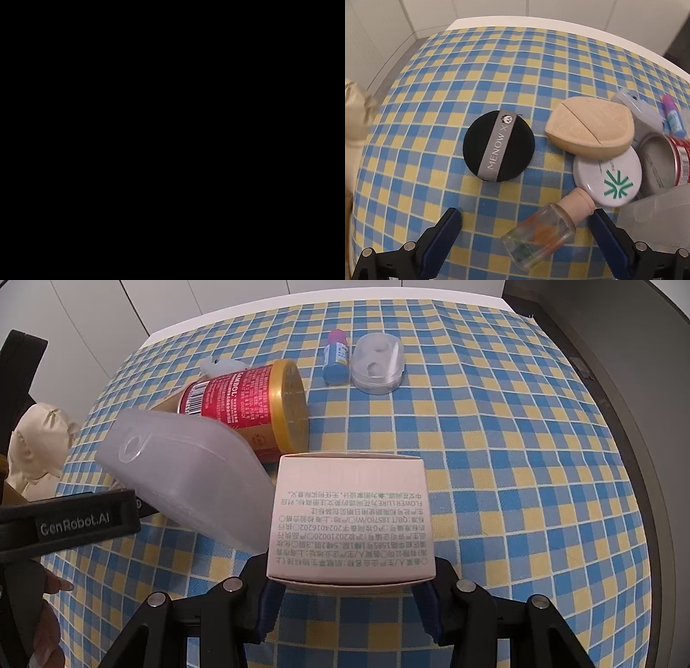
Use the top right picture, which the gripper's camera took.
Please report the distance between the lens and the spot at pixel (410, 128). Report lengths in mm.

153 millimetres

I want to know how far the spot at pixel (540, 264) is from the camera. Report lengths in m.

0.101 metres

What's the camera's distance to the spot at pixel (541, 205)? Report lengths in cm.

12.1 centimetres

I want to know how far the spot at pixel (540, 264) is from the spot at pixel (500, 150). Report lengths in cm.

9.1 centimetres

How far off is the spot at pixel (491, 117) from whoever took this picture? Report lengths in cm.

13.8 centimetres

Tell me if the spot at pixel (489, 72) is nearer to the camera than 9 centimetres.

no

